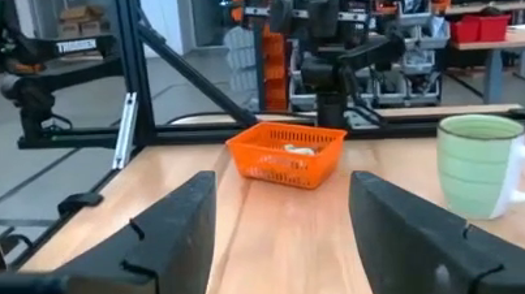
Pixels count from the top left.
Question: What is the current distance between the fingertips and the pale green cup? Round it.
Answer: ~41cm

